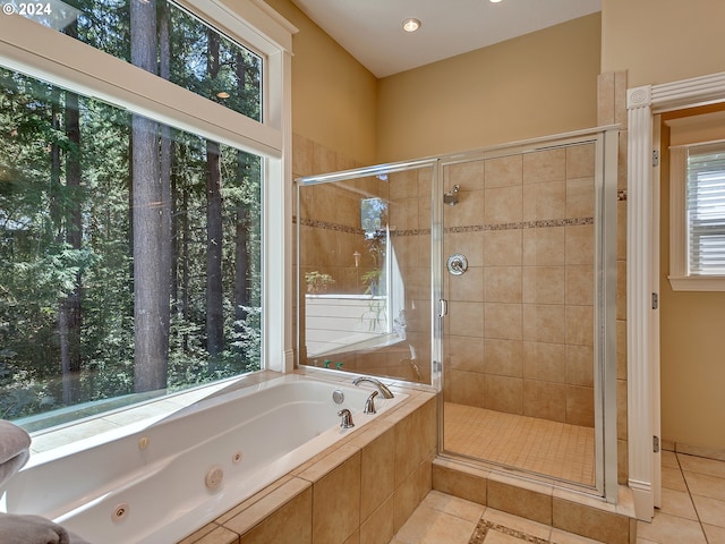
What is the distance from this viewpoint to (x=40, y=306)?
1576 mm

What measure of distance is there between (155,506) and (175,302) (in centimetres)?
94

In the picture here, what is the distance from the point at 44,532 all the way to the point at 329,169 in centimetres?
262

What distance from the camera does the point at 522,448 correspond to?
2250 millimetres

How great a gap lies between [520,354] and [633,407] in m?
0.88

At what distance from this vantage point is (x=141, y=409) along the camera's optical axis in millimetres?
1842

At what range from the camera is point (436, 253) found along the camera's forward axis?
7.68 ft

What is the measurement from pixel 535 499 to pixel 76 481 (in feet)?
6.25

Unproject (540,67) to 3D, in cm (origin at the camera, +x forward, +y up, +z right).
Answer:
(283, 147, 129)

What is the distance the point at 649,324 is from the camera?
6.19 feet

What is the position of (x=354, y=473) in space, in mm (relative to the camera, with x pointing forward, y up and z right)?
(1435, -735, -31)

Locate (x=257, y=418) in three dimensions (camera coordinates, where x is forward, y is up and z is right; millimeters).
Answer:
(2070, -774, -553)

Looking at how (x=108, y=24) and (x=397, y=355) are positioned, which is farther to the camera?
(x=397, y=355)

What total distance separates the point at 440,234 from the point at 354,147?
4.30 feet

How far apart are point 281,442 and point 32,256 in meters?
1.43

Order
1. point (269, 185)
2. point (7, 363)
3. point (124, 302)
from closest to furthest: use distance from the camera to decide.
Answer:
point (7, 363) < point (124, 302) < point (269, 185)

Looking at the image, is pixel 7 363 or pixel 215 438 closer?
pixel 7 363

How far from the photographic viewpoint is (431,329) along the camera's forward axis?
2.44 m

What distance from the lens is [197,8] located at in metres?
2.10

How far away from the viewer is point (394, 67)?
3.32m

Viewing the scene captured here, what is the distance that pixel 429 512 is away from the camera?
6.23ft

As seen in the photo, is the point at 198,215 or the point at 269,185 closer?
the point at 198,215

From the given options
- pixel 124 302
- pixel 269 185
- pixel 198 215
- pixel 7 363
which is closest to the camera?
pixel 7 363
